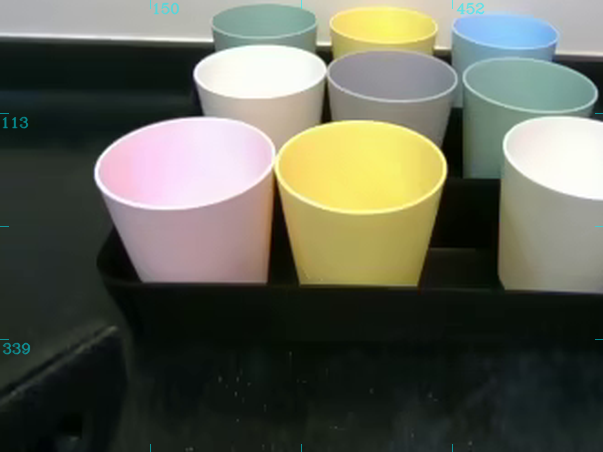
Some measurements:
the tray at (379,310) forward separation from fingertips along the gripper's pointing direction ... 14 cm
